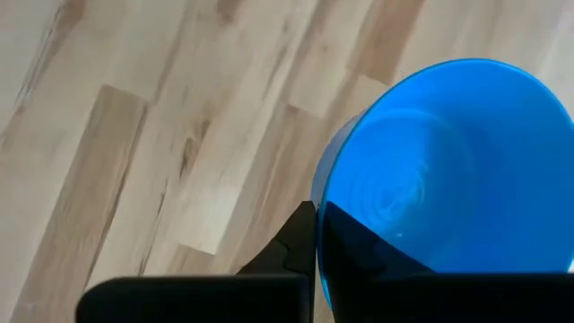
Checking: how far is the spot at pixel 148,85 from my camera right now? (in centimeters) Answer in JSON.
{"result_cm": 23}
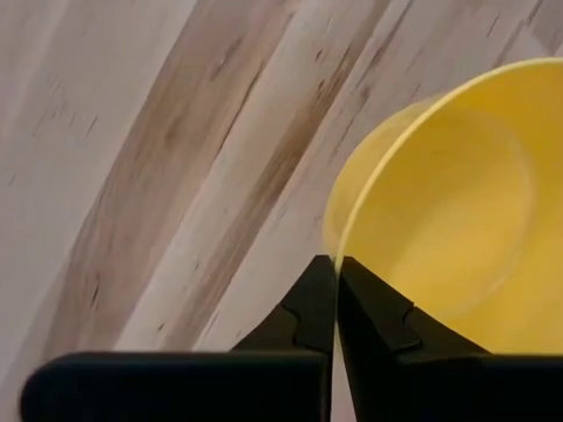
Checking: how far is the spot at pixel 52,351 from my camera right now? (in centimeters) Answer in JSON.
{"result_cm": 22}
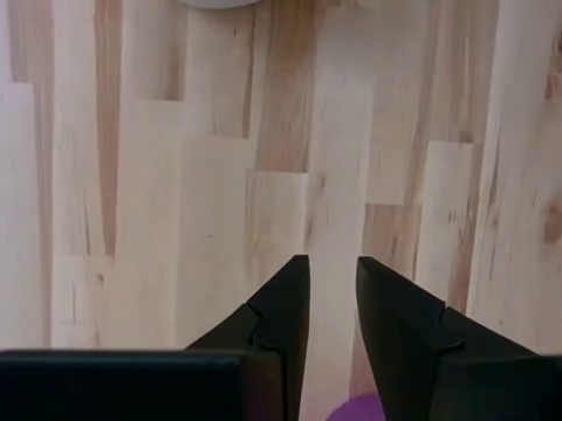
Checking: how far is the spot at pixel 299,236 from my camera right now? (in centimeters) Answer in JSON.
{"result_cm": 28}
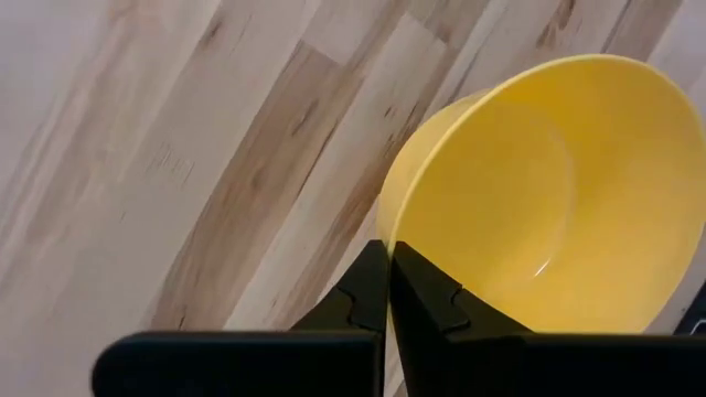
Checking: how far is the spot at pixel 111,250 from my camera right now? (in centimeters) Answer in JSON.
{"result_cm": 20}
